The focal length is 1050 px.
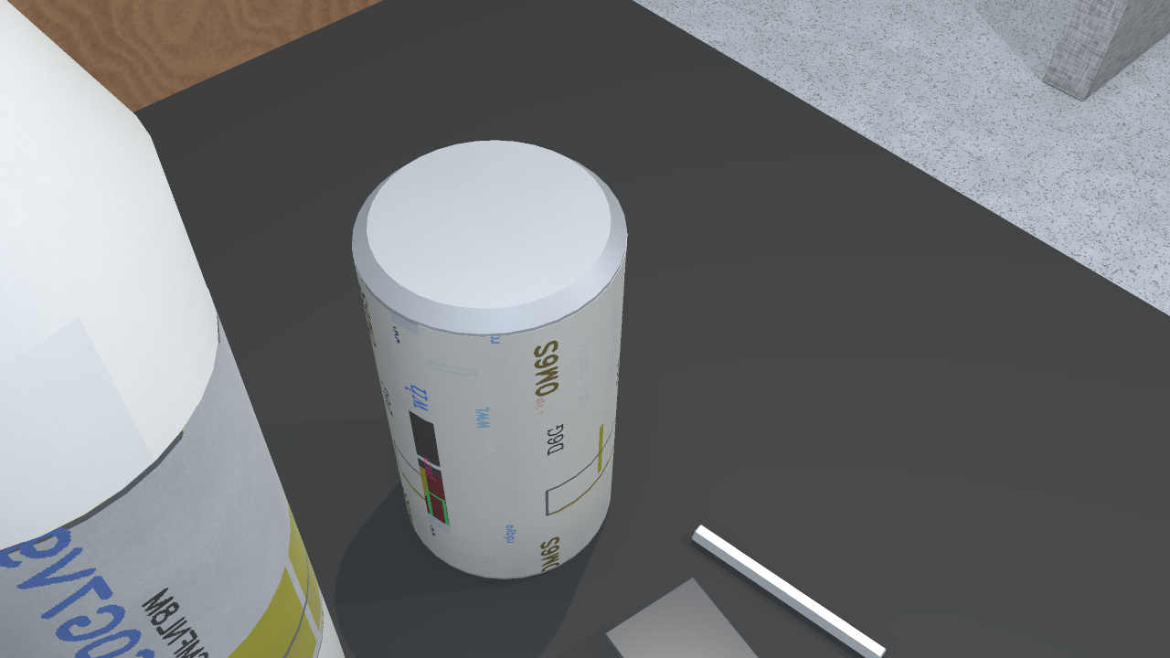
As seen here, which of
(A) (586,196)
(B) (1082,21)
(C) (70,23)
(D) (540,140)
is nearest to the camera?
(A) (586,196)

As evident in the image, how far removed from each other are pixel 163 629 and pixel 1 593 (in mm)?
34

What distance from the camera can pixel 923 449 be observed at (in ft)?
1.172

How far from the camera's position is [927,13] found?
2111 mm

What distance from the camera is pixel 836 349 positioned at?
385 millimetres

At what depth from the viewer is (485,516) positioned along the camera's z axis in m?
0.292

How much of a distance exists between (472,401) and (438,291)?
0.031 meters

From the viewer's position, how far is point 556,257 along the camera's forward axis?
0.797 feet

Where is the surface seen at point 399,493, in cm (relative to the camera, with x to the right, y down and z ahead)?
(-6.0, 5.4, 34.3)

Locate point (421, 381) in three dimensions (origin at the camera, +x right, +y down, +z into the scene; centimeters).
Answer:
(-3.9, 1.3, 25.2)

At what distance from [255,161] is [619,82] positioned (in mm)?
167

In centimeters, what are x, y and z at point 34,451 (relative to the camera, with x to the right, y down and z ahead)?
(-7.9, 1.8, 15.1)

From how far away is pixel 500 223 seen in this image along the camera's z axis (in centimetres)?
25.0

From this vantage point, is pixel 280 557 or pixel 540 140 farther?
pixel 540 140

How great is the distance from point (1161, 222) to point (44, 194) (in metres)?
1.883

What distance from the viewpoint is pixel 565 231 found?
248 mm

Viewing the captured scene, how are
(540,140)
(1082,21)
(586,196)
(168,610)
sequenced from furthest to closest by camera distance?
1. (1082,21)
2. (540,140)
3. (586,196)
4. (168,610)

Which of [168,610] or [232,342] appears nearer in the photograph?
[168,610]

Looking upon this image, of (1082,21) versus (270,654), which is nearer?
(270,654)

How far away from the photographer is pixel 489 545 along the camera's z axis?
0.304m

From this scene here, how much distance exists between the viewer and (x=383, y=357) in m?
0.260

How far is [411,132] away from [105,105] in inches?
12.18
